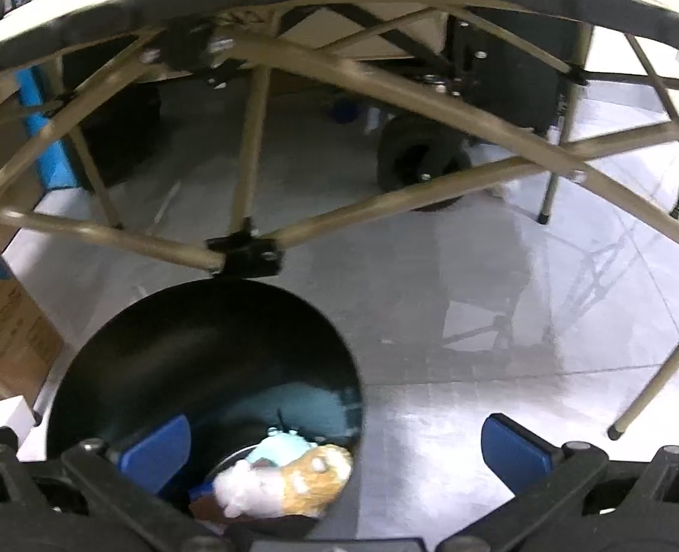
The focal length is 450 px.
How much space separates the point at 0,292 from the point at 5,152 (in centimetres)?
52.0

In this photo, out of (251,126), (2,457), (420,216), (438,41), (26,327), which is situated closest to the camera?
(2,457)

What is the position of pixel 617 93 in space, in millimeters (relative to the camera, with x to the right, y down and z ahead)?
(911, -622, 1183)

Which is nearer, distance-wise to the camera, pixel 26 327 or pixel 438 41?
pixel 26 327

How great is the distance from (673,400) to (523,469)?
0.62 m

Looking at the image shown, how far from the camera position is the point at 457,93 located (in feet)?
2.19

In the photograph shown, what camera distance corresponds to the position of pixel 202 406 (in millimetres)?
424

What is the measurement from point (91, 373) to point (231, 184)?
0.67 m

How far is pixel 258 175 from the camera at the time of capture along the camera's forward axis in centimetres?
92.8

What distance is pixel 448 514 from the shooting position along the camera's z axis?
44.5cm

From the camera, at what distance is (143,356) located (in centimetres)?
34.3

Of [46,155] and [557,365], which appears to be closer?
[557,365]

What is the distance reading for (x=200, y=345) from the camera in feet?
1.22

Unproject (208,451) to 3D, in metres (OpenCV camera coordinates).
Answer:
(-0.153, 0.202, 0.478)

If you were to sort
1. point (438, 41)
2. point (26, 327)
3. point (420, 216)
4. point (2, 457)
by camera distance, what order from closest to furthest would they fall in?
point (2, 457) < point (26, 327) < point (438, 41) < point (420, 216)

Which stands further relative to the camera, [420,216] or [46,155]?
[46,155]

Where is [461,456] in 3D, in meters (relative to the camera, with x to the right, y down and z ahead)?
(0.148, 0.215, 0.496)

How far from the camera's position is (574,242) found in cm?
74.3

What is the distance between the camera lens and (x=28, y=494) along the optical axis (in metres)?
0.06

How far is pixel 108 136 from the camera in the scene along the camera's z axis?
0.76 metres

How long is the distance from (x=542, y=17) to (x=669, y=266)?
534mm

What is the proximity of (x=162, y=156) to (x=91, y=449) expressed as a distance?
3.529 feet

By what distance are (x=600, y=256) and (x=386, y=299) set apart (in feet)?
1.36
